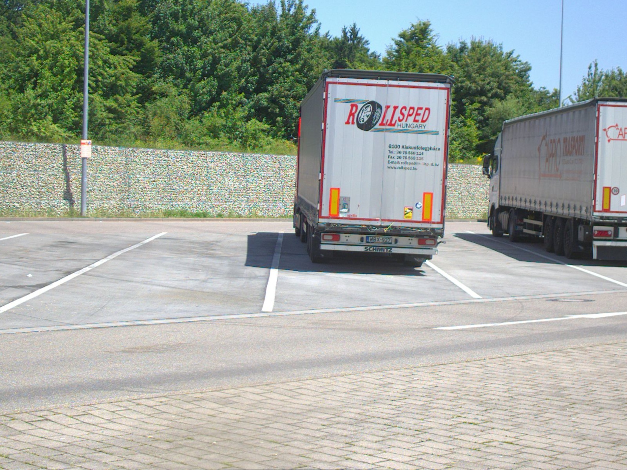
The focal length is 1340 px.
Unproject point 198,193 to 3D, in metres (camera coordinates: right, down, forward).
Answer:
(-4.49, -1.61, 52.22)

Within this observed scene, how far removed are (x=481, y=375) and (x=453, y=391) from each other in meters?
0.98

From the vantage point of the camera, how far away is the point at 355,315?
18.7m

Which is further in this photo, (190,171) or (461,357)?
(190,171)

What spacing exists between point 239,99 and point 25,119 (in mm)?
10682

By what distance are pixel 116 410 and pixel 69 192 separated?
132ft

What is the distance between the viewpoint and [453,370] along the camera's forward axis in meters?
11.1

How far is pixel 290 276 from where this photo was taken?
25.3 m

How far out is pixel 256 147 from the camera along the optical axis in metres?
57.5

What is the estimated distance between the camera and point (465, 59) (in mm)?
73782

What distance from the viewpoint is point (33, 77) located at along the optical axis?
5159 cm

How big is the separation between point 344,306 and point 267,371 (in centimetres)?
826

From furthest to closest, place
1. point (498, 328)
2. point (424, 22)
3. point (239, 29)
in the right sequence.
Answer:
point (424, 22) → point (239, 29) → point (498, 328)

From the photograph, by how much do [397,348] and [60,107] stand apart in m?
38.6

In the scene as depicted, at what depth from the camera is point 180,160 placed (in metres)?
51.8

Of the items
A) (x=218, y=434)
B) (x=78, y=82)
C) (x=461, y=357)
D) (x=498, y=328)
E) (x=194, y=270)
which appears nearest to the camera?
(x=218, y=434)

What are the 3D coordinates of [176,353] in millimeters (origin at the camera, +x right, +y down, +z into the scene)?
(-1372, 1178, 13422)

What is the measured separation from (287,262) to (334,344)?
14.4 metres

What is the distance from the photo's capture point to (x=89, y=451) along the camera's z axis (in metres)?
7.45

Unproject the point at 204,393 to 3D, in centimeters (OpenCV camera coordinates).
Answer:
(-84, 122, 1037)

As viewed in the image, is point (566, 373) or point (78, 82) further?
point (78, 82)

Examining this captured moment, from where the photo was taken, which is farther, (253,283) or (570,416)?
(253,283)

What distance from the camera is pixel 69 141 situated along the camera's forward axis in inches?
1940
